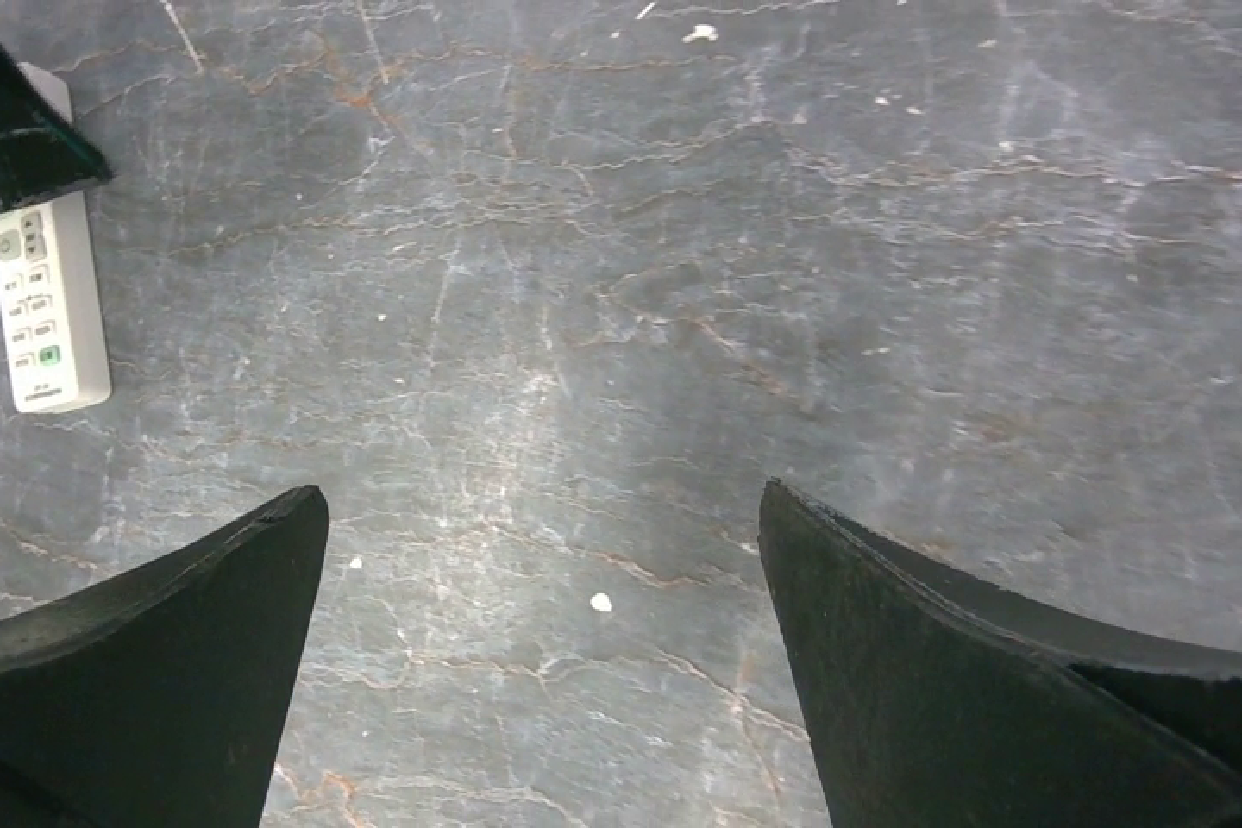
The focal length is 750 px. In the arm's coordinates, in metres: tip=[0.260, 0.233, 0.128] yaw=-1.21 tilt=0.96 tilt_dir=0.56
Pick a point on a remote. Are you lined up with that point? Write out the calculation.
Remote: pixel (40, 233)
Going straight down, the gripper lands at: (637, 479)
Offset right in the picture ≈ -0.249 m
Offset up in the picture ≈ 0.102 m
Picture right, in the arm's axes = (cos(yaw), sin(yaw)) = (cos(-1.21), sin(-1.21)) = (0.353, -0.936)
Picture up, in the arm's axes = (-sin(yaw), cos(yaw)) = (0.936, 0.353)
Move = offset right × picture right + offset up × picture up = -0.249 × (0.353, -0.936) + 0.102 × (0.936, 0.353) = (0.008, 0.269) m
Target = tip + move = (0.260, 0.233) + (0.008, 0.269) = (0.268, 0.502) m
Distance to move = √(0.008² + 0.269²) = 0.269 m
Lined up (within 0.02 m)? 0.269 ≥ 0.02, so no
